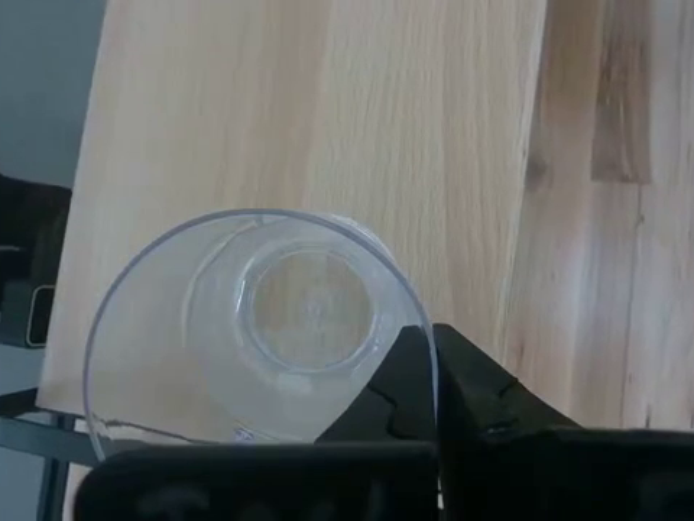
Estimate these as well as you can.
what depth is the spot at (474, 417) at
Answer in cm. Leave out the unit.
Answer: 6.5
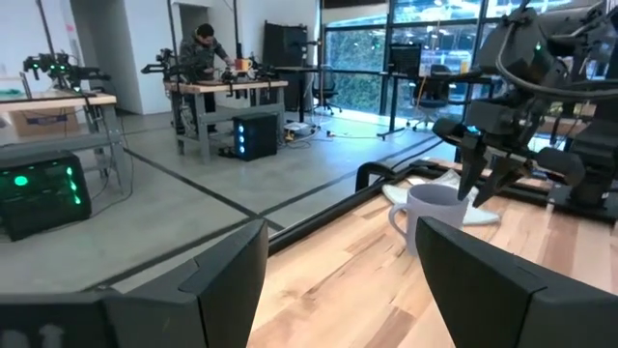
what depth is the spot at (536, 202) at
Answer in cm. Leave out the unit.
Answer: 67.4
